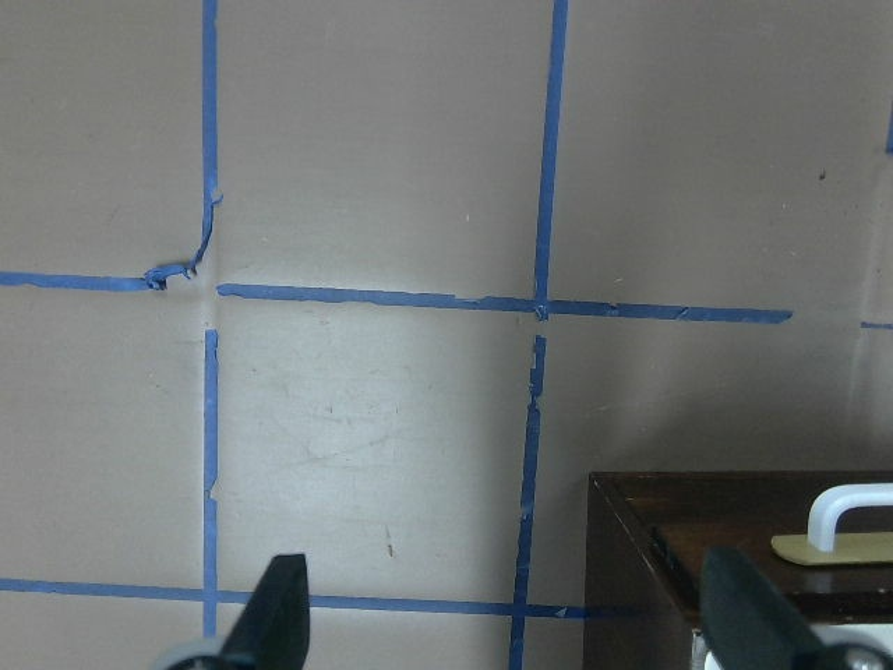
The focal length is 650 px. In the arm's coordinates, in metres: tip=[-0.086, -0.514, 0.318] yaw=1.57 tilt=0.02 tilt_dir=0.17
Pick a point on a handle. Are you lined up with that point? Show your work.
Handle: at (842, 499)
Going straight down, the gripper lands at: (465, 360)
Error right in the picture ≈ 0.190 m
Error up in the picture ≈ -0.051 m
Picture right, in the arm's axes = (cos(yaw), sin(yaw)) = (cos(1.57), sin(1.57)) = (0.001, 1.000)
Picture up, in the arm's axes = (-sin(yaw), cos(yaw)) = (-1.000, 0.001)
Move = error right * picture right + error up * picture up = 0.190 * (0.001, 1.000) + (-0.051) * (-1.000, 0.001) = (0.051, 0.190) m
Goal = tip + move = (-0.086, -0.514) + (0.051, 0.190) = (-0.035, -0.324) m
Length of the move = sqrt(0.051^2 + 0.190^2) = 0.197 m
Lined up (within 0.02 m)? 0.197 >= 0.02, so no
